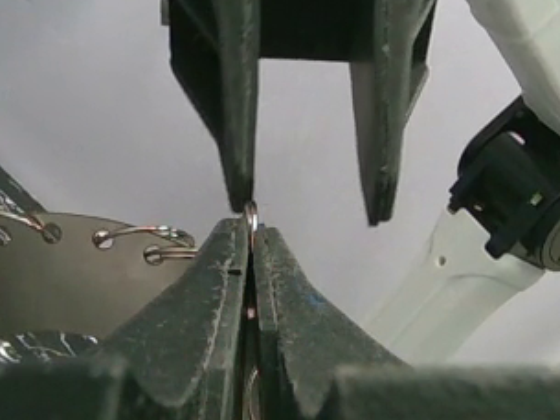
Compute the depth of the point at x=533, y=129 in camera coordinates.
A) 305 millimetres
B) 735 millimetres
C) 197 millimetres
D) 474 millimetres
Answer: D
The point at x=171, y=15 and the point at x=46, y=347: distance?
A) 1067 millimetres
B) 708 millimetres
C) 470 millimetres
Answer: C
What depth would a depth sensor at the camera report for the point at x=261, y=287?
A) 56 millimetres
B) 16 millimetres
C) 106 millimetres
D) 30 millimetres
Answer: C
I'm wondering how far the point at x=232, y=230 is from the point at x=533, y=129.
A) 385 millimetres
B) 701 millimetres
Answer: A
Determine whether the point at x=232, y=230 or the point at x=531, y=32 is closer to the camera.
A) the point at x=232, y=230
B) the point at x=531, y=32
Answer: A
